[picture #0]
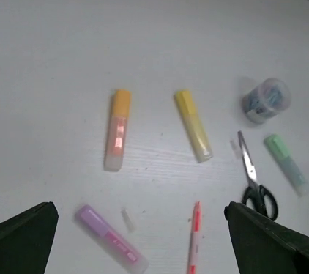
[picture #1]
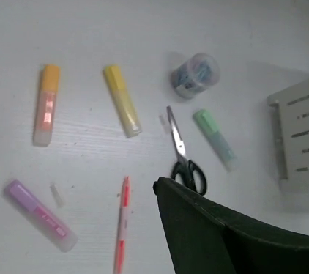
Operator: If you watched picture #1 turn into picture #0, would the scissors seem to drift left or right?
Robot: Right.
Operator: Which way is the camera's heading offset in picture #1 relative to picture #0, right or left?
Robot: Right.
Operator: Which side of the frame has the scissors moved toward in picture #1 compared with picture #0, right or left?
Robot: Left.
